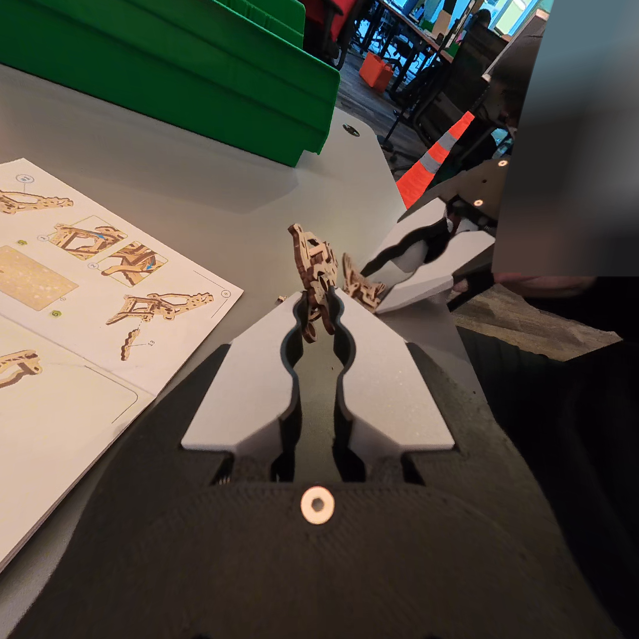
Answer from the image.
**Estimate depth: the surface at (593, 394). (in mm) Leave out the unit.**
218

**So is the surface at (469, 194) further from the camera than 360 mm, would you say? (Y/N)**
N

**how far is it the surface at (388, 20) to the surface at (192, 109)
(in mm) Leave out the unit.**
6177

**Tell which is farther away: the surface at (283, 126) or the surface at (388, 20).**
surface at (388, 20)

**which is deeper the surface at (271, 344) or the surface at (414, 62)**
surface at (414, 62)

